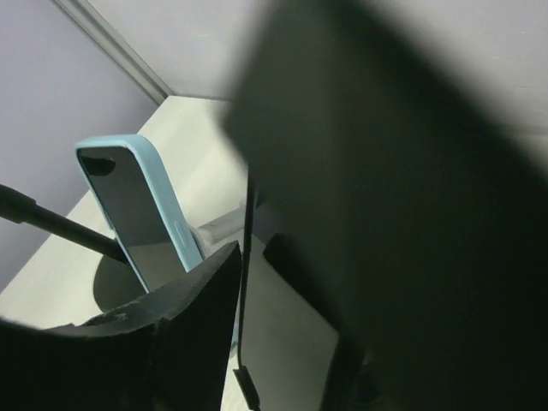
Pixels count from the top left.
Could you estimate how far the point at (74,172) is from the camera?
0.59 meters
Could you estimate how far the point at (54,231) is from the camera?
0.32 meters
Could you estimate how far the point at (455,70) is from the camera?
0.26 meters
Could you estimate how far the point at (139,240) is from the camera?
0.24 meters
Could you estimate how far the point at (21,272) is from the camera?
0.52 meters
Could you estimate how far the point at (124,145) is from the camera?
0.19 meters
